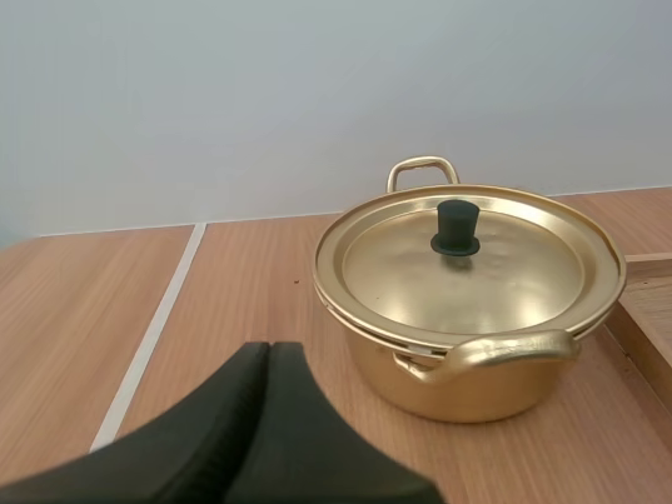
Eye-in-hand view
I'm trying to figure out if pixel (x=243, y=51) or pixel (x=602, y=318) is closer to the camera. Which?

pixel (x=602, y=318)

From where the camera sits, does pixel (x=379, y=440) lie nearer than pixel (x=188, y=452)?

no

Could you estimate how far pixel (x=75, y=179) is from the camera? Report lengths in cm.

47.5 cm

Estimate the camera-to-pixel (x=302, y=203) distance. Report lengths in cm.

49.4 cm

